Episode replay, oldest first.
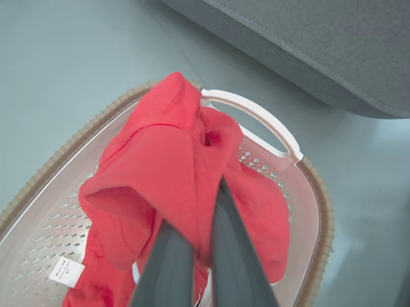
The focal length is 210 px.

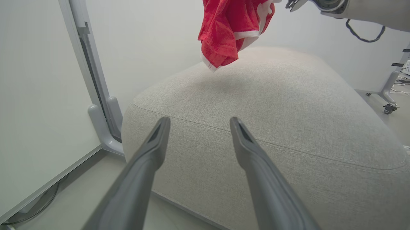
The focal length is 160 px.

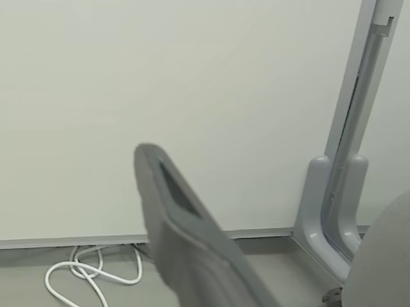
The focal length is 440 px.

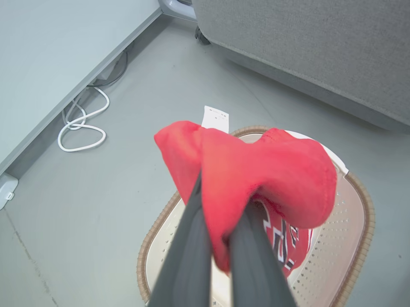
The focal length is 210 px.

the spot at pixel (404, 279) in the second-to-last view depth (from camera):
63.0 centimetres
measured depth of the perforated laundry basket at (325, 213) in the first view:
17.9 centimetres
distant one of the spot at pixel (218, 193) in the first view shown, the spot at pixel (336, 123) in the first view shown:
the spot at pixel (336, 123) in the first view shown
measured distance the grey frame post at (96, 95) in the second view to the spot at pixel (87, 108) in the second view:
5.4 centimetres
